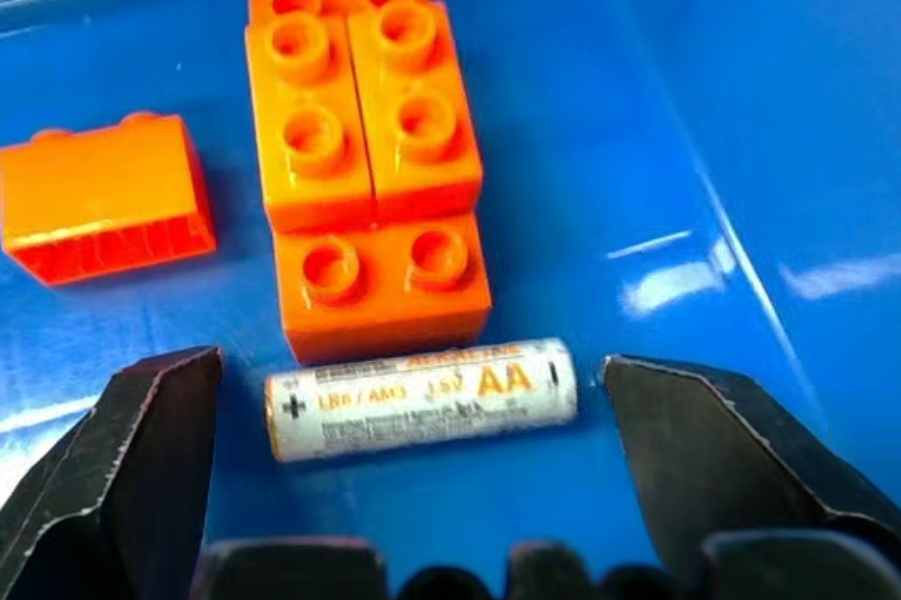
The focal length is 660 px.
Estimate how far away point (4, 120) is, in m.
0.124
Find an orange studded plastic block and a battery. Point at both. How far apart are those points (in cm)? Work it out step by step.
Orange studded plastic block: pixel (100, 201), depth: about 10.2 cm
Battery: pixel (378, 404), depth: about 9.8 cm
Difference across the image: about 5.3 cm
Depth difference = 10.2 - 9.8 = 0.4 cm
Straight-line distance = sqrt(difference across the image^2 + depth difference^2) = sqrt(5.3^2 + 0.4^2) = 5.3 cm
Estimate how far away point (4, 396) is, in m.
0.110
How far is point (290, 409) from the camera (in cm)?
9.8
